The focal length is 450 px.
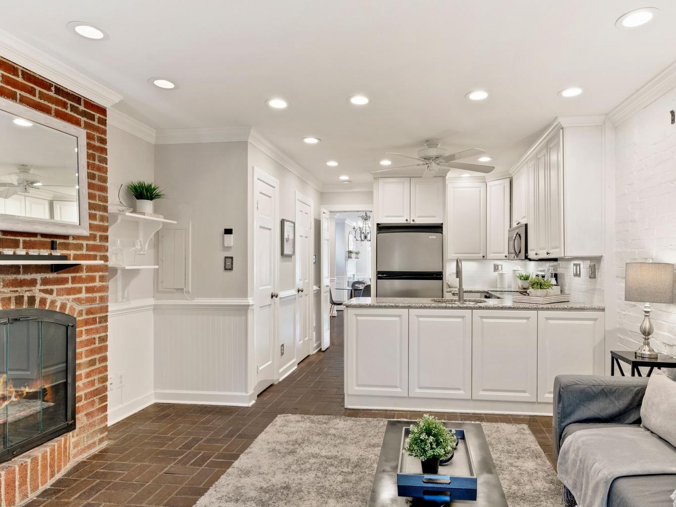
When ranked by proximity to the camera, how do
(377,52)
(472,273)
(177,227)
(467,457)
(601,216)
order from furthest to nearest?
(472,273) > (177,227) > (601,216) > (377,52) > (467,457)

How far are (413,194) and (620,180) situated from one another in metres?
2.47

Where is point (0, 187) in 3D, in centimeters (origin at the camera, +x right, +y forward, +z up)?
(-175, 251, 34)

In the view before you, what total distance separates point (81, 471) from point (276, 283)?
2500 mm

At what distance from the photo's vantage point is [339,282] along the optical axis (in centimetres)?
1185

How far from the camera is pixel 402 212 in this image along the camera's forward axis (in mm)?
5622

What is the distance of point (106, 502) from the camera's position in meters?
2.51

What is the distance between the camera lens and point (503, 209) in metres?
5.97

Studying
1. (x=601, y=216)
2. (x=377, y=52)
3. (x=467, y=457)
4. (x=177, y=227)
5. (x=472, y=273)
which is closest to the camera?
(x=467, y=457)

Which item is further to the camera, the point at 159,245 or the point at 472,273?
the point at 472,273

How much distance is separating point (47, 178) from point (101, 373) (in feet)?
4.63

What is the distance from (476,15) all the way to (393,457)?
2.15 meters

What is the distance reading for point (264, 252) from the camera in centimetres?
466

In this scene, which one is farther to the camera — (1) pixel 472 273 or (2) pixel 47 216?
(1) pixel 472 273

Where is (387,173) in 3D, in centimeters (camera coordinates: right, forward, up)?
(64, 563, 100)

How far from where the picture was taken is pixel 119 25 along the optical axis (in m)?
2.45

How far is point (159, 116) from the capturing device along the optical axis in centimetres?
393

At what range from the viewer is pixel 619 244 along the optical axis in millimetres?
3508

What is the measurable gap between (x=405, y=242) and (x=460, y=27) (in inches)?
135

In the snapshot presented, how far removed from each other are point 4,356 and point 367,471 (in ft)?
7.11

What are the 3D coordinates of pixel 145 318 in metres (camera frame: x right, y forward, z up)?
(-1.74, 4.25, -0.60)

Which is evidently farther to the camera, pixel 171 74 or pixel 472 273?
pixel 472 273

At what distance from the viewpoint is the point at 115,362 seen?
3.84 metres
